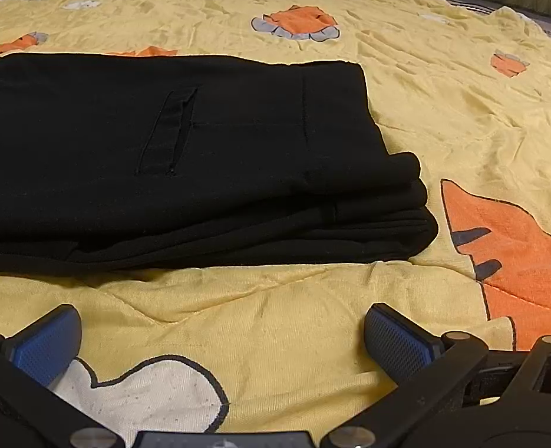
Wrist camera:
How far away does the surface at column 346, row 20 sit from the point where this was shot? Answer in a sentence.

From the lens, the surface at column 346, row 20 is about 20.9in away.

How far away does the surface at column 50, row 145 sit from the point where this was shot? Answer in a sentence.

From the lens, the surface at column 50, row 145 is about 7.4in away.

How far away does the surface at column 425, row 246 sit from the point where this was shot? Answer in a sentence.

From the lens, the surface at column 425, row 246 is about 7.1in away.

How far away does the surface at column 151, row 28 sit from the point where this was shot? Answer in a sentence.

From the lens, the surface at column 151, row 28 is about 17.1in away.

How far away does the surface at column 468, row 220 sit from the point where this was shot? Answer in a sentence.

From the lens, the surface at column 468, row 220 is about 7.9in away.

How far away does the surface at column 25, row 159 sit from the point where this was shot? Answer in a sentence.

From the lens, the surface at column 25, row 159 is about 6.9in away.

